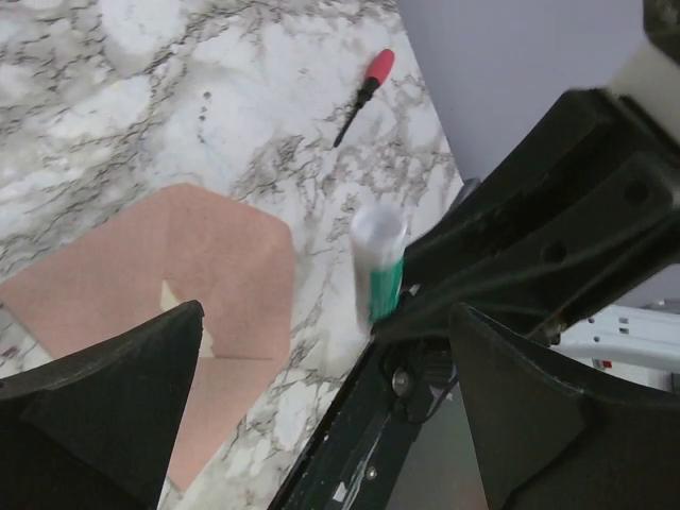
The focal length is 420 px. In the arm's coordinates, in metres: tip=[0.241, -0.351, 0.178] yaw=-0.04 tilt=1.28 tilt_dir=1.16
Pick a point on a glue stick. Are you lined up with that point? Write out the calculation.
Glue stick: at (378, 225)
Spot straight below the gripper: (128, 330)
Gap right in the picture ~ 0.000 m
Gap up in the picture ~ 0.027 m
Picture right, in the arm's axes = (cos(yaw), sin(yaw)) = (cos(-0.04), sin(-0.04)) = (0.999, -0.040)
Picture up, in the arm's axes = (-sin(yaw), cos(yaw)) = (0.040, 0.999)
Move = gap right * picture right + gap up * picture up = 0.000 * (0.999, -0.040) + 0.027 * (0.040, 0.999) = (0.001, 0.027) m
Goal = tip + move = (0.241, -0.351) + (0.001, 0.027) = (0.242, -0.324) m
Length of the move = sqrt(0.001**2 + 0.027**2) = 0.027 m
Lined up (within 0.02 m)? 0.027 >= 0.02, so no
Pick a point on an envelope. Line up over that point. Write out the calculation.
Envelope: at (189, 243)
Spot straight below the gripper: (128, 330)
Gap right in the picture ~ 0.034 m
Gap up in the picture ~ 0.060 m
Picture right, in the arm's axes = (cos(yaw), sin(yaw)) = (cos(-0.04), sin(-0.04)) = (0.999, -0.040)
Picture up, in the arm's axes = (-sin(yaw), cos(yaw)) = (0.040, 0.999)
Move = gap right * picture right + gap up * picture up = 0.034 * (0.999, -0.040) + 0.060 * (0.040, 0.999) = (0.036, 0.059) m
Goal = tip + move = (0.241, -0.351) + (0.036, 0.059) = (0.277, -0.292) m
Length of the move = sqrt(0.036**2 + 0.059**2) = 0.069 m
Lined up before moving (within 0.02 m)? 0.069 >= 0.02, so no
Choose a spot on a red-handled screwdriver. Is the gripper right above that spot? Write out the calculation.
Red-handled screwdriver: at (380, 66)
Spot straight below the gripper: (128, 330)
Gap right in the picture ~ 0.234 m
Gap up in the picture ~ 0.311 m
Picture right, in the arm's axes = (cos(yaw), sin(yaw)) = (cos(-0.04), sin(-0.04)) = (0.999, -0.040)
Picture up, in the arm's axes = (-sin(yaw), cos(yaw)) = (0.040, 0.999)
Move = gap right * picture right + gap up * picture up = 0.234 * (0.999, -0.040) + 0.311 * (0.040, 0.999) = (0.246, 0.301) m
Goal = tip + move = (0.241, -0.351) + (0.246, 0.301) = (0.487, -0.050) m
Length of the move = sqrt(0.246**2 + 0.301**2) = 0.389 m
Lined up (within 0.02 m)? 0.389 >= 0.02, so no
